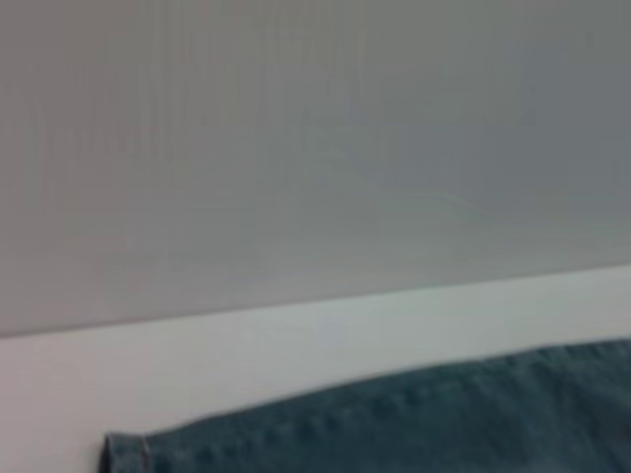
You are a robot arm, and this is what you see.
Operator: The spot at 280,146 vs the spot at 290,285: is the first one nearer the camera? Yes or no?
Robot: yes
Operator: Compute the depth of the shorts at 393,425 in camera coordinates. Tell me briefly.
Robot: 12.9 in or so.
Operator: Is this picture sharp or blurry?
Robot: It is blurry, with soft edges and little fine detail.
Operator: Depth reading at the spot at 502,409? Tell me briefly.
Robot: Approximately 13.6 in.
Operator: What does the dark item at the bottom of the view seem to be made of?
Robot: It looks like fabric, possibly denim.
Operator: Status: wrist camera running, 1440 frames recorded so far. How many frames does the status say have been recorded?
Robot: 1440 frames
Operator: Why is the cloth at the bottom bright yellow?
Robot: It isn't yellow; the cloth is a dark blue-teal colour.
